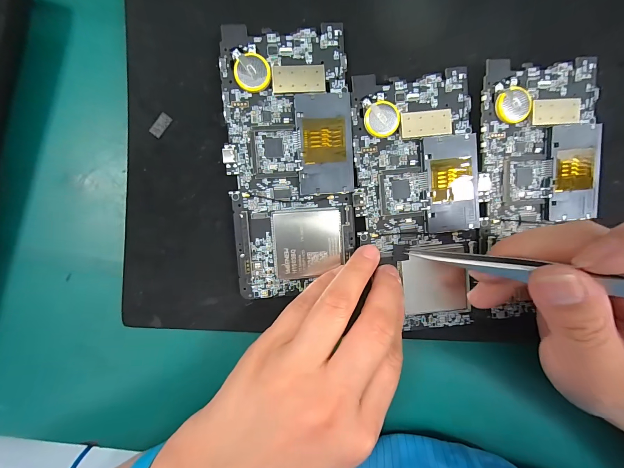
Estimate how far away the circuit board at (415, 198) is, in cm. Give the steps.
Opposite edges: (415, 79), (420, 329)
True span ≈ 15.3 cm
Span in pixels = √((420 - 415)² + (329 - 79)²) = 250 px
Focal length ≈ 290 px
Depth = focal length × true span / span in pixels = 290 × 15.3 / 250 = 17.7 cm
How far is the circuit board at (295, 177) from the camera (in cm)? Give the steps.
Opposite edges: (277, 32), (291, 295)
True span ≈ 15.7 cm
Span in pixels = √((291 - 277)² + (295 - 32)²) = 263 px
Depth = focal length × true span / span in pixels = 290 × 15.7 / 263 = 17.3 cm
